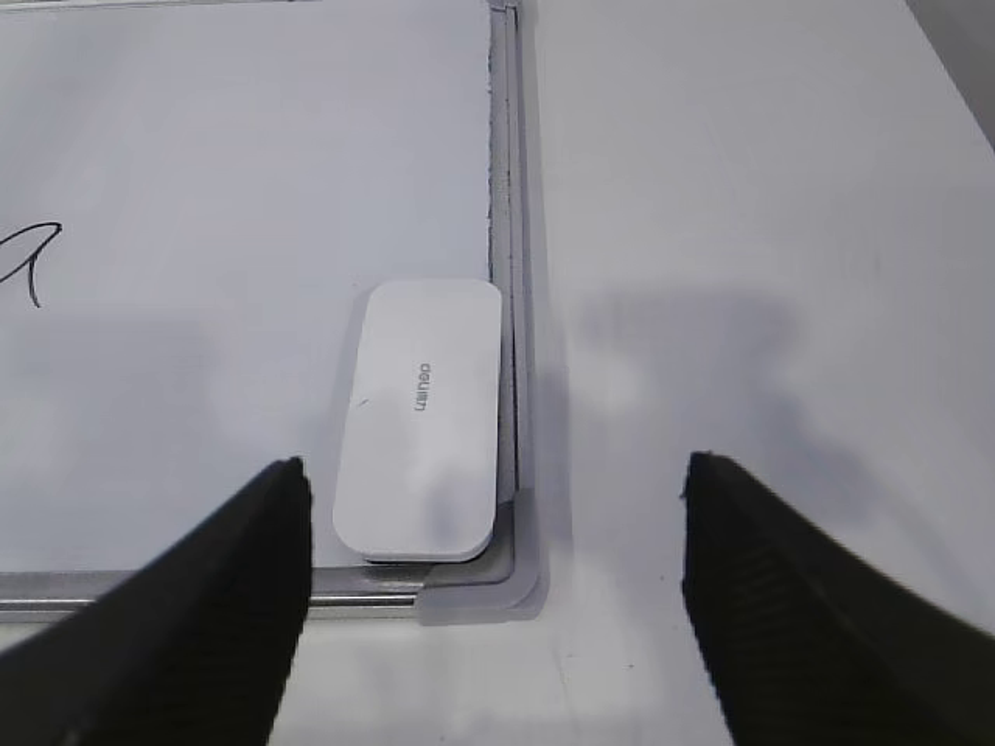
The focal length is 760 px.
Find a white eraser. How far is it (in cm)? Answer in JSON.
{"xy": [415, 493], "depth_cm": 28.7}
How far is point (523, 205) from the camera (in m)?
0.423
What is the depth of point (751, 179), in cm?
43.2
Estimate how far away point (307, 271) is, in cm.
39.4
